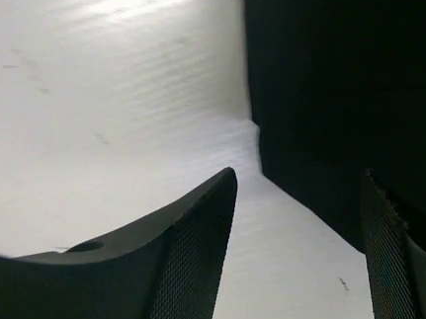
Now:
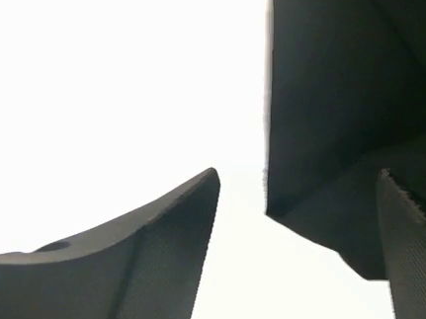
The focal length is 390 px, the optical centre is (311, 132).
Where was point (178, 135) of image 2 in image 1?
[123, 3]
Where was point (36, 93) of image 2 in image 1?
out of view
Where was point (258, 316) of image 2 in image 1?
[233, 246]
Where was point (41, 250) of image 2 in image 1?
on the gripper
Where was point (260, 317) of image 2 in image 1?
[235, 247]
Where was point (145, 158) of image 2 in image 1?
[80, 37]
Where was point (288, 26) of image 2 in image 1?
out of view
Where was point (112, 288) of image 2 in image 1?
on the gripper
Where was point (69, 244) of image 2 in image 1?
on the gripper
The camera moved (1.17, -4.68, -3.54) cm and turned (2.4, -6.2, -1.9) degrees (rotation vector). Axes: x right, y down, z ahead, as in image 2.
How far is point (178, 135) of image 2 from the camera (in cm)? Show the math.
Same point in image 1: (123, 3)
Lens distortion: small
With the camera's turn undone = (123, 3) rotated by (-2.4, 6.2, 1.9) degrees = (178, 21)
Disparity in y = 21 - 135 = -114 px
Pixels from centre = 21 - 132 = -111 px
Depth = (focal length × move down - pixels from centre × move ahead) / disparity = (390 × (-4.68) - (-111) × (-3.54)) / (-114) = (-1825.2 - 392.94) / (-114) = -2218.14 / (-114) = 19.5 cm
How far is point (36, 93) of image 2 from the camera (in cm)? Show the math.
Same point in image 1: out of view, so can't triangulate
Depth by eye ≈ 18.5 cm
